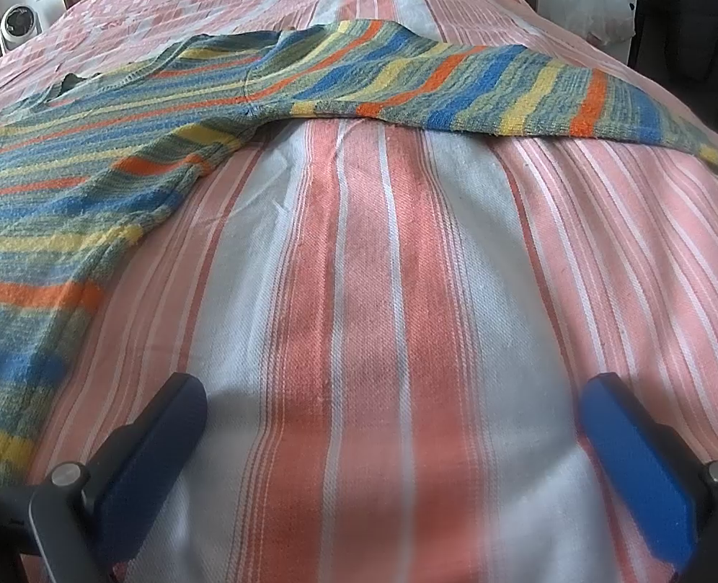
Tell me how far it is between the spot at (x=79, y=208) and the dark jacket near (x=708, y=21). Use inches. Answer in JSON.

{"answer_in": 69.2}

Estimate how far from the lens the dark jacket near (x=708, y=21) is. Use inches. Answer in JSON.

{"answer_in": 37.0}

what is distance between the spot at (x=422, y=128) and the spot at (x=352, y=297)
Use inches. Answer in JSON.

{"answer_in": 3.8}

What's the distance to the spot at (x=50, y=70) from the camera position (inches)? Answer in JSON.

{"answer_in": 18.4}

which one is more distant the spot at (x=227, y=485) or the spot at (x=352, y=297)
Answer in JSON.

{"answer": "spot at (x=352, y=297)"}

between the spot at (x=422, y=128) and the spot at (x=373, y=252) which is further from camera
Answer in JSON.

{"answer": "spot at (x=422, y=128)"}

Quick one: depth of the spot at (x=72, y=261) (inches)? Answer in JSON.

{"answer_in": 5.3}

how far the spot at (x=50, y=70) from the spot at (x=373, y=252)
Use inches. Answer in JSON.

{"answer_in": 25.3}

